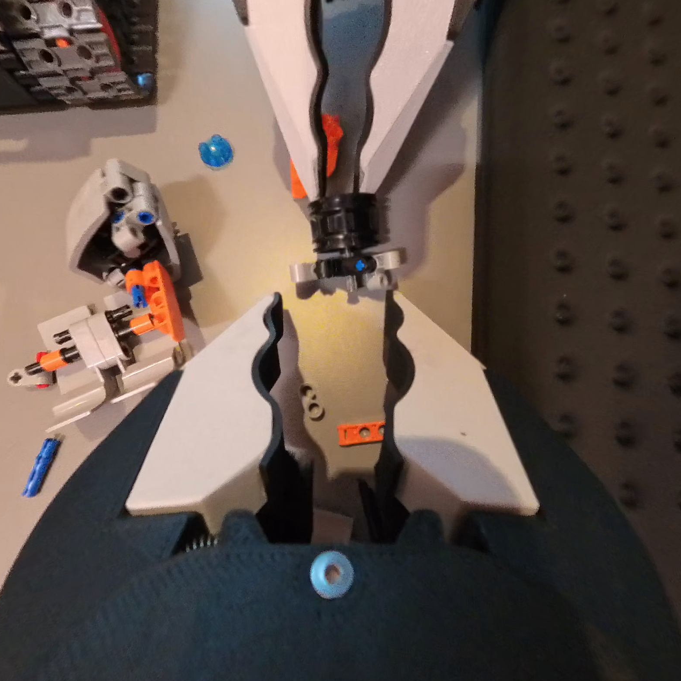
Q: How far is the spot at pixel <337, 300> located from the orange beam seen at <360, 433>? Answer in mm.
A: 61 millimetres.
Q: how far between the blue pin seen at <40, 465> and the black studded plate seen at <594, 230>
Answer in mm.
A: 254 millimetres.
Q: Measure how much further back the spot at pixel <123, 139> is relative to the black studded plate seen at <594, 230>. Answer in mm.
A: 27 millimetres.
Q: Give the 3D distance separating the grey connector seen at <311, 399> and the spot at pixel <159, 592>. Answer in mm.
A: 105 millimetres.
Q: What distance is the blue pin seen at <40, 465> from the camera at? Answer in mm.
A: 147 millimetres.
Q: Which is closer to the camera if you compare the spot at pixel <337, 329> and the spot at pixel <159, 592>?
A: The spot at pixel <159, 592>.
